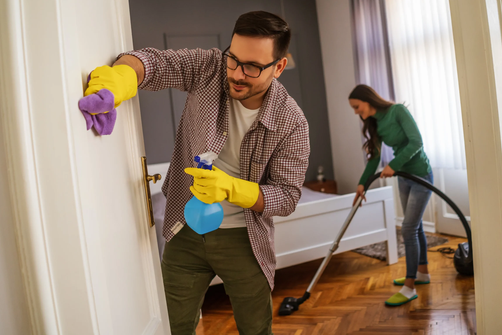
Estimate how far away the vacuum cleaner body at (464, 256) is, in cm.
284.2
